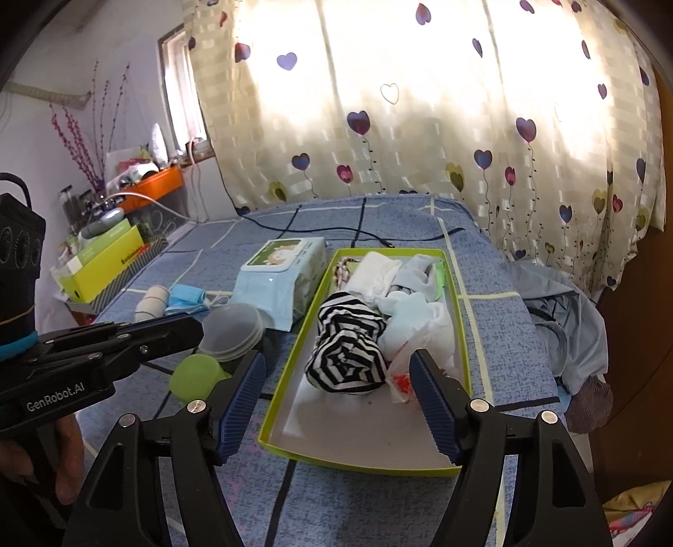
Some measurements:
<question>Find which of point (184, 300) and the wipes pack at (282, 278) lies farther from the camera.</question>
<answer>point (184, 300)</answer>
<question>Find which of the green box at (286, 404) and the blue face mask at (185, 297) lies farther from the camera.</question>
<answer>blue face mask</answer>
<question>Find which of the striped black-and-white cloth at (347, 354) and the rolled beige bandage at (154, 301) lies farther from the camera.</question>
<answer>rolled beige bandage</answer>
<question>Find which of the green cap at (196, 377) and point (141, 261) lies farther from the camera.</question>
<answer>point (141, 261)</answer>
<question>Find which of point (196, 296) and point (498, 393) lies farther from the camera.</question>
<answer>point (196, 296)</answer>
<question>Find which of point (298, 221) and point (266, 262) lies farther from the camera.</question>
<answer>point (298, 221)</answer>
